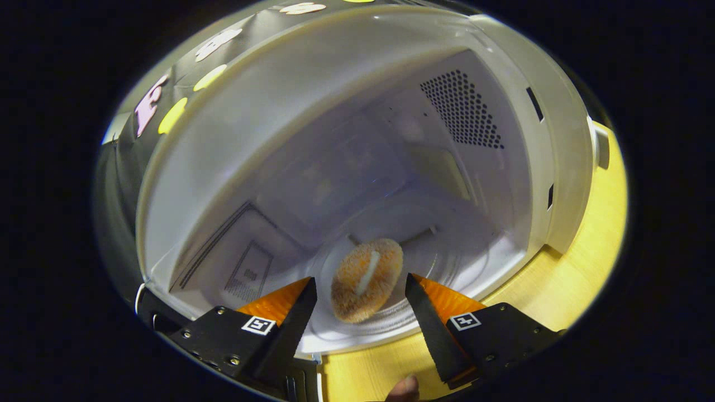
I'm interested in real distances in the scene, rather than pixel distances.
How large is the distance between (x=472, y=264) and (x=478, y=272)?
0.040 ft

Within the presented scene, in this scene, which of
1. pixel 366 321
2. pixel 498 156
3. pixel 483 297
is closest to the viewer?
pixel 498 156

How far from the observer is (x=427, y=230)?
0.666 feet

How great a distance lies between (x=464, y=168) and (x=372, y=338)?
0.202m

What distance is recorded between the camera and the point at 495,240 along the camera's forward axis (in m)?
0.134

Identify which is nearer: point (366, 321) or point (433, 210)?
point (366, 321)

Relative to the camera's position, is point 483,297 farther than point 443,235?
No

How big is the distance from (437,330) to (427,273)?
102 millimetres

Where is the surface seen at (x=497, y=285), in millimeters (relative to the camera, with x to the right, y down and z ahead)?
(133, 88, 115)

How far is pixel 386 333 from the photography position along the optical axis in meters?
0.128

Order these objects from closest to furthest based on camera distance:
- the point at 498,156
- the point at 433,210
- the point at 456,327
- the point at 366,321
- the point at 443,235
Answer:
the point at 456,327, the point at 498,156, the point at 366,321, the point at 443,235, the point at 433,210

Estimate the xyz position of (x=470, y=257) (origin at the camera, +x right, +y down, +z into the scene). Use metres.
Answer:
(0.110, 0.058, 0.145)

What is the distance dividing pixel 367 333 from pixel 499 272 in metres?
0.143

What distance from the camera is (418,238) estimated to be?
0.202 meters

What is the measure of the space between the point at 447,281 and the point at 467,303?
0.064m

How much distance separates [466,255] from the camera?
0.149 meters

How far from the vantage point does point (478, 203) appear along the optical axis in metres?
0.147

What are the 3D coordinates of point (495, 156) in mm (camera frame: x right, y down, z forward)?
(90, -36, 87)

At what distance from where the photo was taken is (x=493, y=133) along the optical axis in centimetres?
7.4

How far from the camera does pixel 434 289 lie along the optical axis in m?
0.108

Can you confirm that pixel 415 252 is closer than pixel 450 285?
No

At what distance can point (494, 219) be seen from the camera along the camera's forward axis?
134 mm

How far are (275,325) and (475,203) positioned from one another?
0.199 meters
